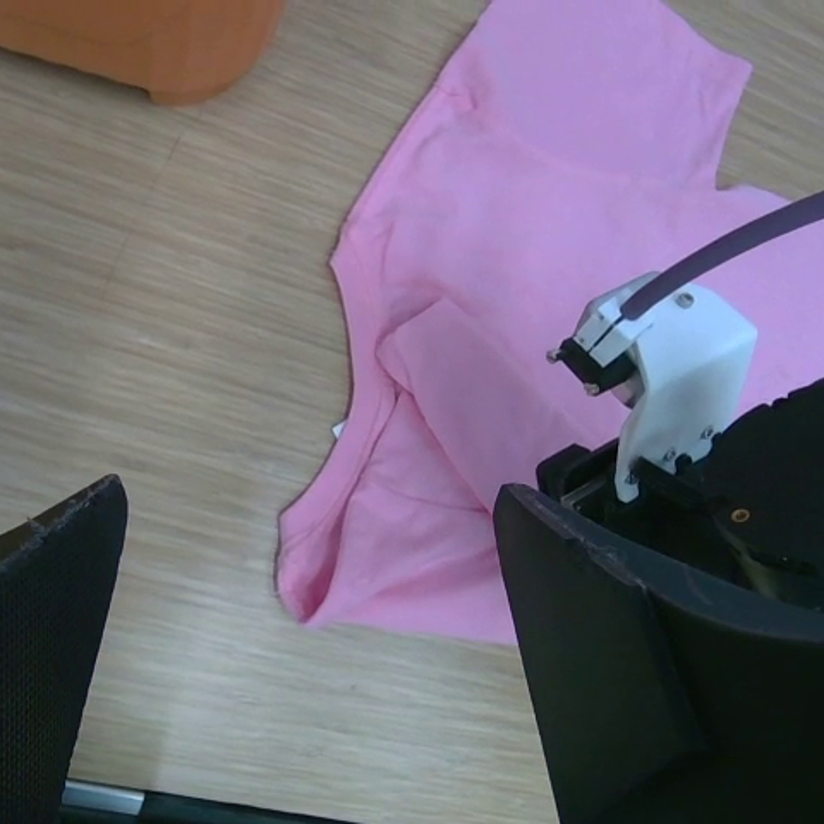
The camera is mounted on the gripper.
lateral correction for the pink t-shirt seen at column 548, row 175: right
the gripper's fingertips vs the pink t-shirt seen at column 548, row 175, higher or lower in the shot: lower
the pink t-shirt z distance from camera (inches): 17
